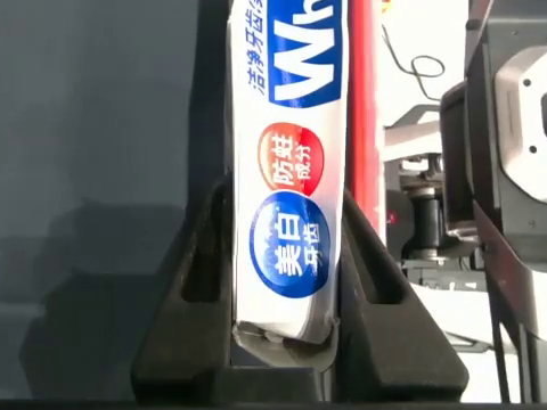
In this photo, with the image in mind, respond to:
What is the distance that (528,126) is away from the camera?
1.059ft

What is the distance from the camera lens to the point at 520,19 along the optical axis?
13.89 inches

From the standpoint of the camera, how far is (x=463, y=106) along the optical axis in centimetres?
39.4

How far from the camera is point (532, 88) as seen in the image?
32.8 cm

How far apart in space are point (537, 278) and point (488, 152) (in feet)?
0.373

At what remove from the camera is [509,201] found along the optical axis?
1.066 feet

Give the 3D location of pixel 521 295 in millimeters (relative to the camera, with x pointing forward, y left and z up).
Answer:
(292, -185, -68)

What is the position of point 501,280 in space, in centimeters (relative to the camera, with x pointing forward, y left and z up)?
(31.0, -18.1, -6.1)

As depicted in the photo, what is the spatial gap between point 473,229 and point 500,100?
0.119 metres

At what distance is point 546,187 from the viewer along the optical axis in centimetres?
32.2

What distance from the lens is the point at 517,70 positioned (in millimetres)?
334

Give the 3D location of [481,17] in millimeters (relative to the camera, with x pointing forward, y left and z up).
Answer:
(358, -190, 172)

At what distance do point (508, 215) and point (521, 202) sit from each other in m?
0.017

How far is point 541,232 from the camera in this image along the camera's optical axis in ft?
1.050

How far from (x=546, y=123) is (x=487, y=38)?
92mm

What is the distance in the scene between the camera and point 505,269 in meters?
0.308
